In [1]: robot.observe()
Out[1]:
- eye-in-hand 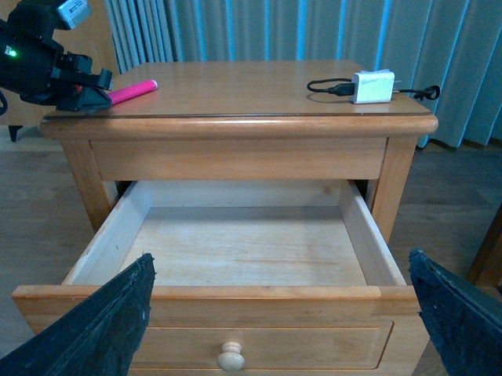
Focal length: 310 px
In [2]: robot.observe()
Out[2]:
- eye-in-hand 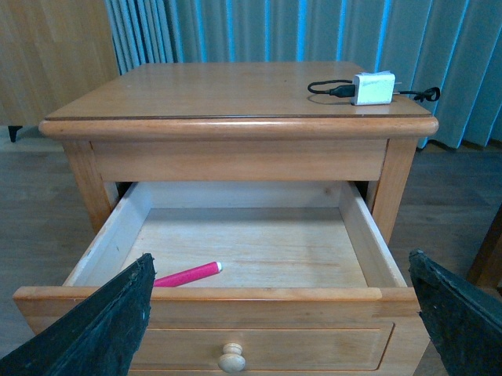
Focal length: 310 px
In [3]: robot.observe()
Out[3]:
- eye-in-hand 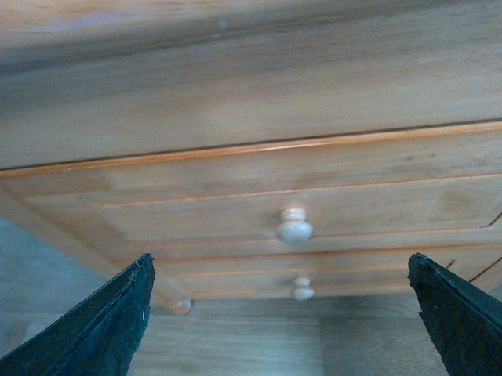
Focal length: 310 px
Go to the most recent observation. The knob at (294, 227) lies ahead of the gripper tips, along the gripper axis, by 9.0 centimetres.
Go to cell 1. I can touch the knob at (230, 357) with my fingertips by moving 2.8 centimetres to the left, 20.0 centimetres down and 9.2 centimetres forward.
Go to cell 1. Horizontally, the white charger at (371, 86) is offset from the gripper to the right.
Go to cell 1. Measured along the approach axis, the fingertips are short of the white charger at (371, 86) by 32.8 centimetres.
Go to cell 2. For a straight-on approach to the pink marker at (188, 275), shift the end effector 9.1 centimetres to the left and 22.9 centimetres down.
